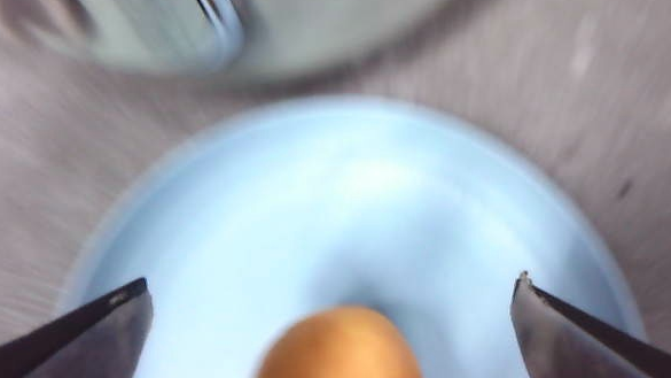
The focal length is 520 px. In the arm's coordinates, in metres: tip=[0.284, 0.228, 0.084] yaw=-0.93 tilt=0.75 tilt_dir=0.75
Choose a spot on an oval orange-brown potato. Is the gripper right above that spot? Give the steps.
Oval orange-brown potato: pixel (341, 367)
Where the gripper would land: (339, 305)
Error right in the picture ~ 0.001 m
Error up in the picture ~ -0.017 m
Picture right, in the arm's axes = (cos(yaw), sin(yaw)) = (cos(-0.93), sin(-0.93)) = (0.598, -0.802)
Picture up, in the arm's axes = (-sin(yaw), cos(yaw)) = (0.802, 0.598)
Move = error right * picture right + error up * picture up = 0.001 * (0.598, -0.802) + (-0.017) * (0.802, 0.598) = (-0.013, -0.011) m
New position = tip + move = (0.284, 0.228) + (-0.013, -0.011) = (0.271, 0.217) m
Length of the move = sqrt((-0.013)**2 + (-0.011)**2) = 0.017 m
Lined up (within 0.02 m)? 0.017 < 0.02, so yes
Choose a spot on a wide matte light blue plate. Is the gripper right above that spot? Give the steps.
Wide matte light blue plate: pixel (313, 205)
Where the gripper would land: (339, 305)
Error right in the picture ~ -0.015 m
Error up in the picture ~ 0.047 m
Picture right, in the arm's axes = (cos(yaw), sin(yaw)) = (cos(-0.93), sin(-0.93)) = (0.598, -0.802)
Picture up, in the arm's axes = (-sin(yaw), cos(yaw)) = (0.802, 0.598)
Move = error right * picture right + error up * picture up = -0.015 * (0.598, -0.802) + 0.047 * (0.802, 0.598) = (0.029, 0.040) m
New position = tip + move = (0.284, 0.228) + (0.029, 0.040) = (0.313, 0.268) m
Length of the move = sqrt(0.029**2 + 0.040**2) = 0.049 m
Lined up (within 0.02 m)? 0.049 >= 0.02, so no
